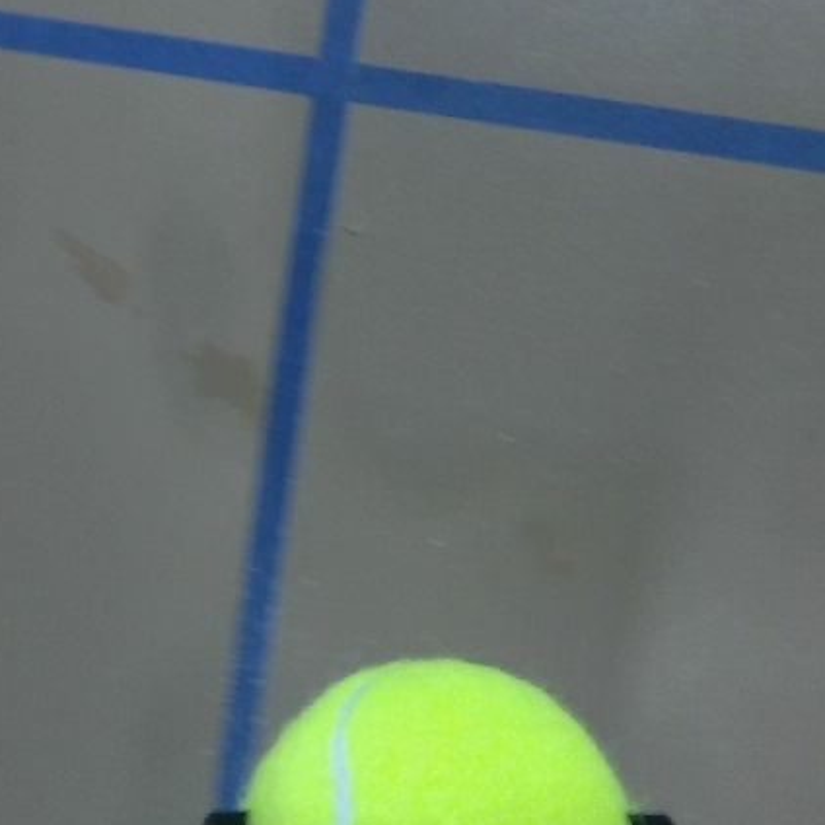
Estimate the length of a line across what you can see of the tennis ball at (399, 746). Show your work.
Physical size ≈ 5.2 cm
Edge pixels: (273, 746), (596, 746)
Size in pixels = 596 − 273 = 323 px
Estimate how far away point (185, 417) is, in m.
0.25
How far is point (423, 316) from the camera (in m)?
0.24
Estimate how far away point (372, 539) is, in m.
0.25
